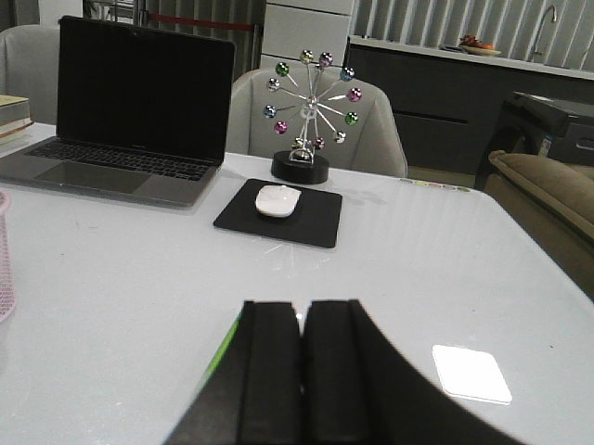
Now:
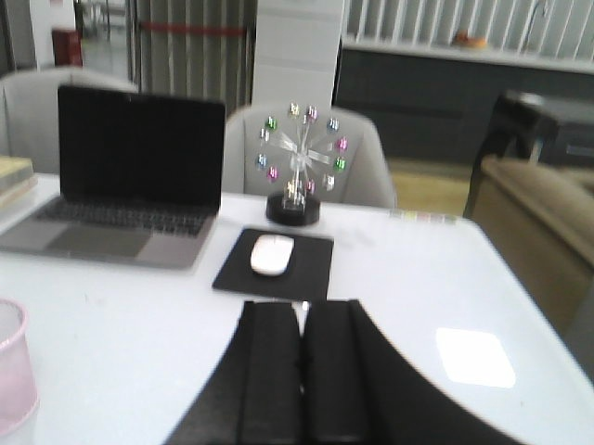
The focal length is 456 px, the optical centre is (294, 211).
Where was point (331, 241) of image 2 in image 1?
[340, 195]
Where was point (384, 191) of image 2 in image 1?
[395, 160]
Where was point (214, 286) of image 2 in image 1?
[216, 225]
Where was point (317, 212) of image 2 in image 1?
[326, 170]
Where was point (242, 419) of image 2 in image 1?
on the gripper
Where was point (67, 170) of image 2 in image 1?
[64, 111]
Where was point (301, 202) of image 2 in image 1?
[309, 156]
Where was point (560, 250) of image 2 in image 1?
[570, 237]
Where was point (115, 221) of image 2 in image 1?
[112, 161]
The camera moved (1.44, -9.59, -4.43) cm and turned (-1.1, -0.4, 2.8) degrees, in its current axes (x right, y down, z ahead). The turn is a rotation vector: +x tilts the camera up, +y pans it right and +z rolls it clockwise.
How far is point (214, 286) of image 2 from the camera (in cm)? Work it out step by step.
Same point in image 1: (216, 225)
Lens distortion: small
Corrected for the turn = (216, 225) rotated by (1.1, 0.4, -2.8) degrees = (220, 220)
Disparity in y = 220 - 286 = -66 px
Pixels from centre = 220 - 211 = 9 px
Depth = (focal length × move down - pixels from centre × move ahead) / disparity = (456 × (-9.59) - 9 × (-4.43)) / (-66) = (-4373.04 - (-39.87)) / (-66) = -4333.17 / (-66) = 65.7 cm
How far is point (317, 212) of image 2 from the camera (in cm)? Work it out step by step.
Same point in image 1: (326, 170)
Lens distortion: small
Corrected for the turn = (326, 170) rotated by (1.1, 0.4, -2.8) degrees = (327, 160)
Disparity in y = 160 - 212 = -52 px
Pixels from centre = 160 - 211 = -51 px
Depth = (focal length × move down - pixels from centre × move ahead) / disparity = (456 × (-9.59) - (-51) × (-4.43)) / (-52) = (-4373.04 - 225.93) / (-52) = -4598.97 / (-52) = 88.4 cm
